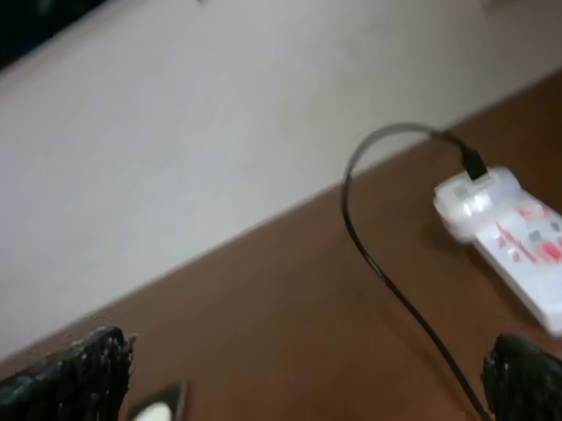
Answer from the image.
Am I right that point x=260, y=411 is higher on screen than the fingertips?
no
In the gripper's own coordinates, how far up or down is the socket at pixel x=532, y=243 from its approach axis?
down: 75 mm
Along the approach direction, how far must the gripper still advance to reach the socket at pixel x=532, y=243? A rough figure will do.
about 186 mm
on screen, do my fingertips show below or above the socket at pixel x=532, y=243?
below
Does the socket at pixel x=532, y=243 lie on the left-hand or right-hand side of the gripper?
right
